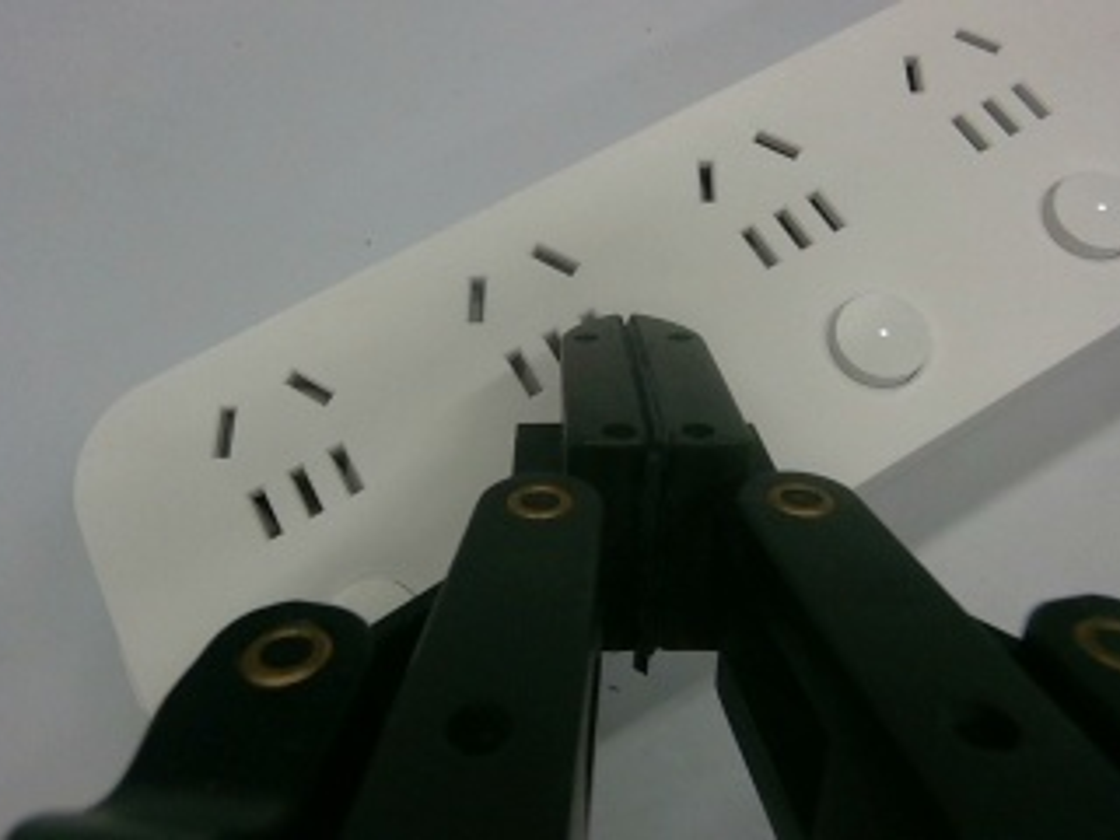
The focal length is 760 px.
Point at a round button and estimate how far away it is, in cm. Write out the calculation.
Position in the image: (880, 330)
Endpoints: (831, 341), (929, 341)
Size in the image = 929 - 831 = 98 px
Real size ≈ 1.5 cm
Distance from the camera = focal length × real size / size in the image = 760 × 1.5 / 98 = 11.6 cm
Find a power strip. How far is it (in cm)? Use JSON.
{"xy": [901, 229], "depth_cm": 12.0}
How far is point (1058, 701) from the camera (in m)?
0.059
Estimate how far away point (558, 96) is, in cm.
16.9
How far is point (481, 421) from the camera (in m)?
0.111
